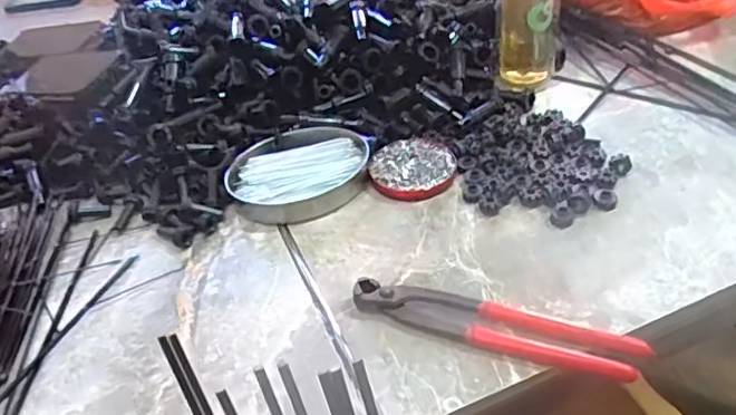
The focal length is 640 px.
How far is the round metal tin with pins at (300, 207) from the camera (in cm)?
61.2
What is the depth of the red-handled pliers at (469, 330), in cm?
45.6
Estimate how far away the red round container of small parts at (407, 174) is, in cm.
61.1
